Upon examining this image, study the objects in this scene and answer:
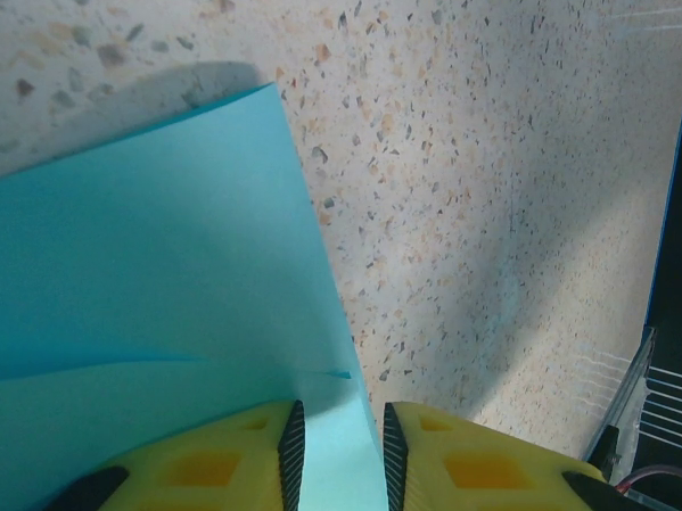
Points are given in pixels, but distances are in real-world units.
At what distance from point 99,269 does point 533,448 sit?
71mm

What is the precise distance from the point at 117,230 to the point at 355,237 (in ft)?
0.178

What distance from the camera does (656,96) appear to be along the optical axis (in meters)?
0.331

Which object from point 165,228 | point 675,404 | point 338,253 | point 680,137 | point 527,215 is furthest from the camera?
point 675,404

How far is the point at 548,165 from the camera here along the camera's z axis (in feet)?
0.622

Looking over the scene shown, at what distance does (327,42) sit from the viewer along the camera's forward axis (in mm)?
87

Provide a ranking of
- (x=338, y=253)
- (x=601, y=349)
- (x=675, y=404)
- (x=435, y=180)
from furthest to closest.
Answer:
1. (x=675, y=404)
2. (x=601, y=349)
3. (x=435, y=180)
4. (x=338, y=253)

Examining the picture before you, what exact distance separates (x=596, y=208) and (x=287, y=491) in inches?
10.05

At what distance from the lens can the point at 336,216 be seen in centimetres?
9.8

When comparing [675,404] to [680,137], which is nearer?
[680,137]

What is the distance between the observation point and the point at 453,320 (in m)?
0.149

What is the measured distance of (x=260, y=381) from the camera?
87mm

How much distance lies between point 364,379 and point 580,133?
6.80 inches

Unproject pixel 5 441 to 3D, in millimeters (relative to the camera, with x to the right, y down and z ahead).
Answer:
(-44, 24, 57)

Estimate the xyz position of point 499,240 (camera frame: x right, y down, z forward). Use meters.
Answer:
(0.059, -0.005, 0.165)

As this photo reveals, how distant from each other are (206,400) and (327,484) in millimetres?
49

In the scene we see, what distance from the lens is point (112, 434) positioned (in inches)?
2.62

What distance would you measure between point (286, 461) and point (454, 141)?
0.098 meters

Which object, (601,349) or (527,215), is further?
(601,349)

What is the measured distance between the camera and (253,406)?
8.6 centimetres

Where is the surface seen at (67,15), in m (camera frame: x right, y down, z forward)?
(-0.034, -0.030, 0.055)

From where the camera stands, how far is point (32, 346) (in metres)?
0.058

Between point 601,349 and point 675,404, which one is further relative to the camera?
point 675,404
